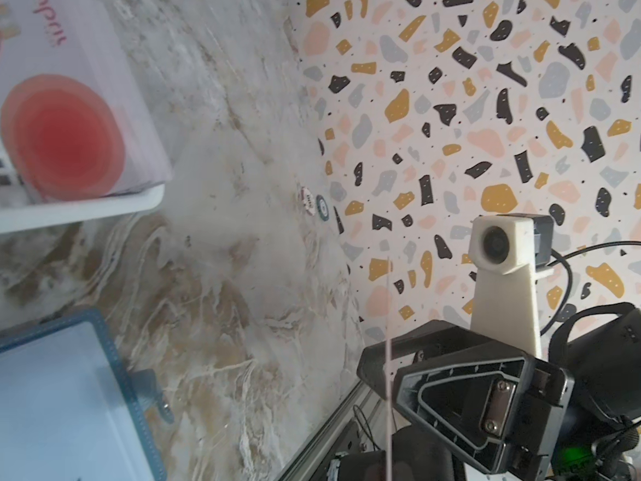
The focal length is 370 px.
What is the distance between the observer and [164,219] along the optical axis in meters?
0.295

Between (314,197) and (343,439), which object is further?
(314,197)

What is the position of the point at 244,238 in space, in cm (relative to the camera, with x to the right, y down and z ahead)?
(-7.0, 0.1, 38.3)

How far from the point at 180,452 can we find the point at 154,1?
1.099ft

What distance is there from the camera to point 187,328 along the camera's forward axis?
0.282 metres

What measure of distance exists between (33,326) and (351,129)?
2.085 ft

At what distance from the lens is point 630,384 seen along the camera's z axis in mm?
199

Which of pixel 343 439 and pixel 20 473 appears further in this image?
pixel 343 439

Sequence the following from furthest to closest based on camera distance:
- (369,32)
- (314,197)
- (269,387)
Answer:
(369,32), (314,197), (269,387)

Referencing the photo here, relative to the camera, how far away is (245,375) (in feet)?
1.065

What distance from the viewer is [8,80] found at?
203mm

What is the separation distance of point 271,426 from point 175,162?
0.226 m

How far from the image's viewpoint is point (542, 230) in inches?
8.07

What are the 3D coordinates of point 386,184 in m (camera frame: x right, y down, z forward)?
(0.135, -0.100, 0.727)

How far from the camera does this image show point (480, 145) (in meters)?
0.671

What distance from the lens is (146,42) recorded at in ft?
1.101

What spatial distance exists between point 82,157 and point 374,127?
60.0 centimetres

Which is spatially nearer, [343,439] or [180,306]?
[180,306]

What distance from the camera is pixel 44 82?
0.659 feet

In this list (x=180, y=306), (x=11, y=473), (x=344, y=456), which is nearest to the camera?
(x=11, y=473)

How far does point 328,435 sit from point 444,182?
1.566 ft

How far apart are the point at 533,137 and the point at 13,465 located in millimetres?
747

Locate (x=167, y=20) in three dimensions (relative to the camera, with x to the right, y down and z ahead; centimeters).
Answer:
(-12.6, -17.4, 36.7)
